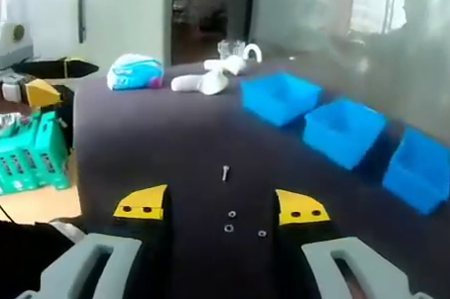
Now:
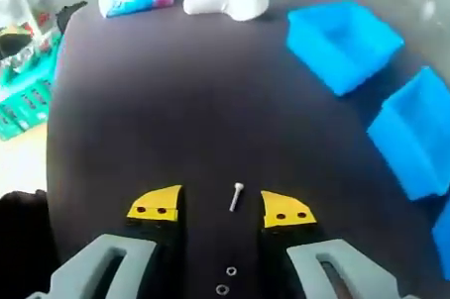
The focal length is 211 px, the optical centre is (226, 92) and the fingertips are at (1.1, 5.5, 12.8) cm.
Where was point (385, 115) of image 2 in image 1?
[310, 124]
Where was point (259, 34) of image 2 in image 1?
[223, 101]
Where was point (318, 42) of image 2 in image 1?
[264, 97]
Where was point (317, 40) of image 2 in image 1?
[263, 96]
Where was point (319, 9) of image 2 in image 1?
[261, 78]
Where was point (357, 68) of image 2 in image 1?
[291, 108]
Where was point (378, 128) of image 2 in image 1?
[308, 133]
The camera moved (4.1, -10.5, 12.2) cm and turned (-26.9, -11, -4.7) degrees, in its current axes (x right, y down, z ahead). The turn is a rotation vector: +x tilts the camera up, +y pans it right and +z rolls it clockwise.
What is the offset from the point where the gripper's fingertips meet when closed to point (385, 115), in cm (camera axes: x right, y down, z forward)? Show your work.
Same point in image 1: (310, 124)
Lens distortion: noticeable, but triangulation still works here
Without the rotation = (310, 124) rotated by (26.9, 11, 4.7) degrees = (367, 30)
Shift in y = 30 - 115 = -85 px
Pixels from centre = 30 - 92 = -62 px
Depth = (focal length * move down - pixels from centre * move ahead) / shift = (211 * (-10.5) - (-62) * 12.2) / (-85) = (-2215.5 - (-756.4)) / (-85) = -1459.1 / (-85) = 17.2 cm
Right of the camera ~ 16.3 cm
Down from the camera ~ 2.4 cm
Offset = (right, down, depth) - fingertips = (16.3, 2.4, 17.2) - (1.1, 5.5, 12.8) = (15.2, -3.1, 4.4) cm
If I closed now, would that point be between the fingertips? no
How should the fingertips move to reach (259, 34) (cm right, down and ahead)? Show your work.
Same point in image 1: (223, 101)
Lens distortion: too large to triangulate
Depth by eye ~ 29.7 cm
Right of the camera ~ 4.7 cm
Down from the camera ~ -8.5 cm
Offset = (right, down, depth) - fingertips = (4.7, -8.5, 29.7) - (1.1, 5.5, 12.8) = (3.6, -14.0, 16.9) cm
If I closed now, would that point be between the fingertips? no
